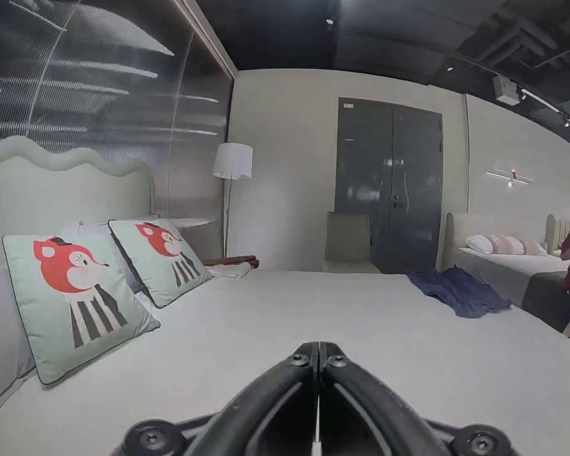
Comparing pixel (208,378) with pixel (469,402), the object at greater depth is pixel (208,378).
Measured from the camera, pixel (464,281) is 0.915 m away.
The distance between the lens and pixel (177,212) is 1.892 m.
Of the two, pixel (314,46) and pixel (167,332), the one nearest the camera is pixel (167,332).
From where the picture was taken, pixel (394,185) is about 2.707 m away.
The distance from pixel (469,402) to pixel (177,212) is 2.101 m.
